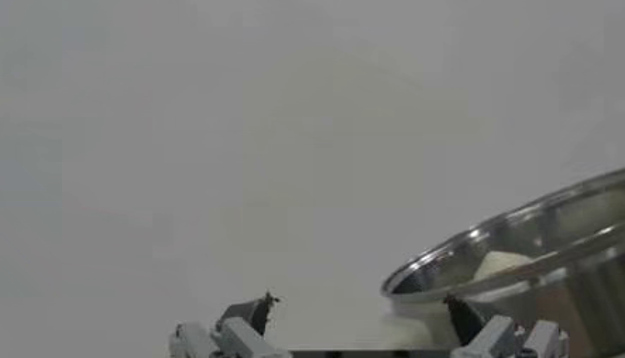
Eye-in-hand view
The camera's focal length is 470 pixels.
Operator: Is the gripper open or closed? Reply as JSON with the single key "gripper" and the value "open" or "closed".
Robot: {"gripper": "open"}
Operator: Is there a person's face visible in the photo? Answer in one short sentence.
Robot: No, there is no face visible in the photo.
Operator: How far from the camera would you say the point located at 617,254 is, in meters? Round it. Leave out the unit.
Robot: 0.27
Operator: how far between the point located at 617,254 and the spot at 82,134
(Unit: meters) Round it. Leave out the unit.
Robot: 0.69
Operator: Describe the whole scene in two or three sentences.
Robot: A shiny, silver-coloured metal vessel with a rounded rim sits at the lower right, partly cut off by the edge of the photo, with something pale inside it. The two fingers of a gripper reach in from the bottom edge, and the rest of the view is a plain, pale grey surface.
